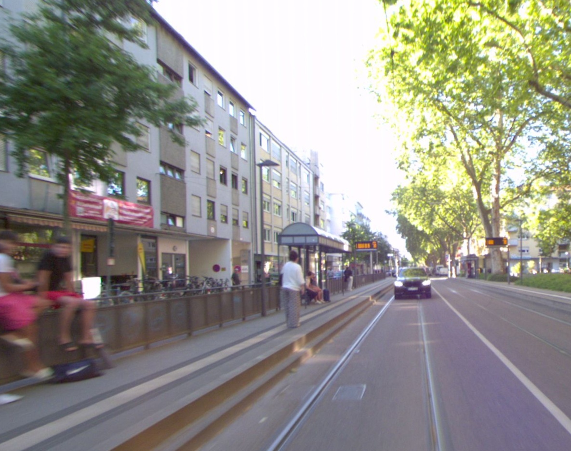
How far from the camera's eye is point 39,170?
23689 millimetres

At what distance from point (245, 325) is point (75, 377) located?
6443 millimetres

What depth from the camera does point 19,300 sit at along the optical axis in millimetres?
5971

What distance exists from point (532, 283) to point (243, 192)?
2333 cm

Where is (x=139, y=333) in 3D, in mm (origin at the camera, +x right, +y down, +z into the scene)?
(-2256, 1839, 8142)

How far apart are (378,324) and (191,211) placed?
19018mm

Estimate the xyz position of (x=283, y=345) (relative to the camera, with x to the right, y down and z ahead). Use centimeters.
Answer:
(2, 221, 820)

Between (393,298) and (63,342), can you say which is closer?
(63,342)

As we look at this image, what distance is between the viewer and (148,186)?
27530 mm

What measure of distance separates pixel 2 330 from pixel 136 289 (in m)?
14.3

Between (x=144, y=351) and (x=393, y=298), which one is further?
(x=393, y=298)

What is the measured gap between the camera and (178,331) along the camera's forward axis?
365 inches

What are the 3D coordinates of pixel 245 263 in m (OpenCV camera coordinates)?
(-2.79, 3.27, 38.94)

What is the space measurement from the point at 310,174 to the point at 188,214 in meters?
32.0

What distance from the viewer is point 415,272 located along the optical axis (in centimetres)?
2342

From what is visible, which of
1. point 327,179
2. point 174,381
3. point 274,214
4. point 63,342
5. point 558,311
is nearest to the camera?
point 174,381

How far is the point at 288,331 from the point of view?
979 cm

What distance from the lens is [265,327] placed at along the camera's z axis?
11335mm

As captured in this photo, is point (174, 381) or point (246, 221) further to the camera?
point (246, 221)

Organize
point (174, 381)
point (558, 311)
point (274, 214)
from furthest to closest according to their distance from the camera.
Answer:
point (274, 214), point (558, 311), point (174, 381)

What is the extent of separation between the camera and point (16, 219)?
16623 mm

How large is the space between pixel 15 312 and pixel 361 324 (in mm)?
8853

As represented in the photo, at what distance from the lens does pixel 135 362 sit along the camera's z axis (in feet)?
26.2
